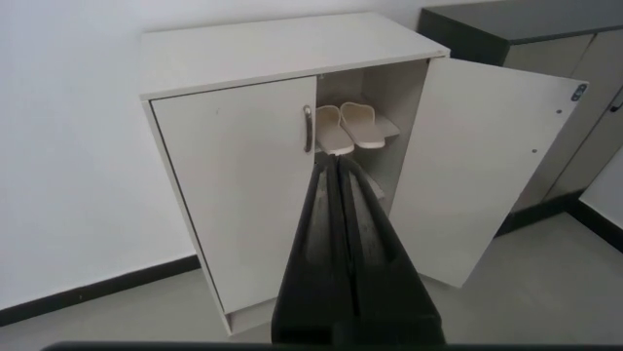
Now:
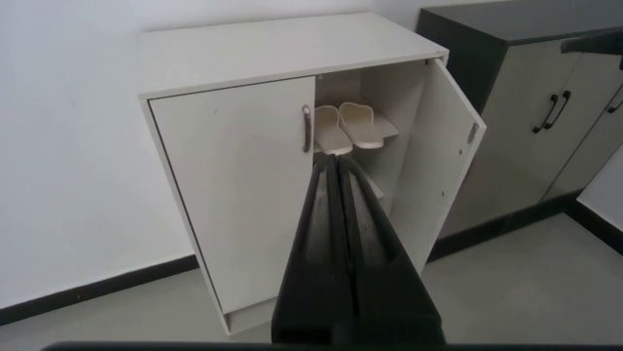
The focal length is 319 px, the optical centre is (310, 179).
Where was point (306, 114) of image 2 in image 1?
[307, 114]
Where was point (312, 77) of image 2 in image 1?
[314, 77]
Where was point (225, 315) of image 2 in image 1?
[227, 315]
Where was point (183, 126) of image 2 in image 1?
[185, 126]
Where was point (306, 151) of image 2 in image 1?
[307, 151]
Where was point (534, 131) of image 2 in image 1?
hidden
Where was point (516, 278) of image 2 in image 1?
[518, 278]
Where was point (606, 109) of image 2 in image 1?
[609, 108]
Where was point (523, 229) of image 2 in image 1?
[524, 229]
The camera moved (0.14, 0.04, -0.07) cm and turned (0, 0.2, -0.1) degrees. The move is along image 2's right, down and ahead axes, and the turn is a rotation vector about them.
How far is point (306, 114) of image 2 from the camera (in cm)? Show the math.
In image 1: (307, 114)
Lens distortion: small
Corrected for the turn = (307, 114) rotated by (0, -0.2, 0.1) degrees = (306, 114)
Shift in x = 306 − 306 = 0 px, too small to triangulate
Depth ≈ 58.5 cm
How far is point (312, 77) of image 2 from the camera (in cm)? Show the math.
In image 1: (314, 77)
Lens distortion: small
Corrected for the turn = (314, 77) rotated by (0, -0.2, 0.1) degrees = (313, 77)
Shift in x = 313 − 312 = 1 px, too small to triangulate
Depth ≈ 55.3 cm
